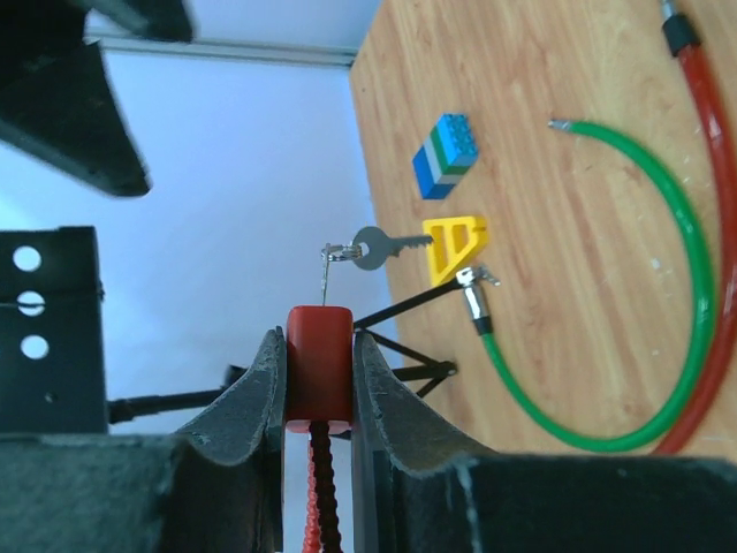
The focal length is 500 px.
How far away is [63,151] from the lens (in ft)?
0.446

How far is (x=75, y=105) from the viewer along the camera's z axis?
148mm

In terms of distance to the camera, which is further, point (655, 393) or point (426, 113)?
point (426, 113)

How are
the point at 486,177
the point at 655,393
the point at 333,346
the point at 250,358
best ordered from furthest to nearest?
the point at 250,358 > the point at 486,177 > the point at 655,393 > the point at 333,346

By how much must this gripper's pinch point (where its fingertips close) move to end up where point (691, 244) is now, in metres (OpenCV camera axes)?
(0.239, -0.041, 0.216)

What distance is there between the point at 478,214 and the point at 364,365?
524mm

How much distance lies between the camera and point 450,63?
2.132ft

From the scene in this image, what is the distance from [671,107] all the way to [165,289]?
0.689m

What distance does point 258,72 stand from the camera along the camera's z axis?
0.947 m

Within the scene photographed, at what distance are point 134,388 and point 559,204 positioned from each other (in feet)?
2.054

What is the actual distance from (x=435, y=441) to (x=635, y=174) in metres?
0.406

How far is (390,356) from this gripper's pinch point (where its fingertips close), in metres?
0.718

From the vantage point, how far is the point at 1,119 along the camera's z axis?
0.131m

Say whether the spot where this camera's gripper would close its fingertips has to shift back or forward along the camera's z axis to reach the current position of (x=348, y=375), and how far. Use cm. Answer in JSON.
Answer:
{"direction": "back", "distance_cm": 2.2}

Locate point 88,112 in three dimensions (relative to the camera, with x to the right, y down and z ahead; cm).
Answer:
(-8.8, -5.1, 14.9)

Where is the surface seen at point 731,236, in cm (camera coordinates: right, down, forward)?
(23.5, -2.6, 34.0)

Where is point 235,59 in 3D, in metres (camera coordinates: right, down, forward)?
(-0.256, -0.415, 0.934)

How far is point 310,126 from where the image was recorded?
0.950 meters

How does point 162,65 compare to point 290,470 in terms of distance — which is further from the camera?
point 162,65

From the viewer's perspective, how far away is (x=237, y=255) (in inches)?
32.69

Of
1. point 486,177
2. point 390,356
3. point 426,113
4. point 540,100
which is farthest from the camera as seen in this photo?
point 390,356

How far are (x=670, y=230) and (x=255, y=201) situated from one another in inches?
25.60

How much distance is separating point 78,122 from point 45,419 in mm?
434

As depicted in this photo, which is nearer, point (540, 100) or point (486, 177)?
point (540, 100)

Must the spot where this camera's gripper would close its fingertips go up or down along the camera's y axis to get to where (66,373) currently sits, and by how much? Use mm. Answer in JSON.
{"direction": "down", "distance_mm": 76}

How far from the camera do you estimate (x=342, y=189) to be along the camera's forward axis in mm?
933

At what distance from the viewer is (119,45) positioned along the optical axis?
85.5cm
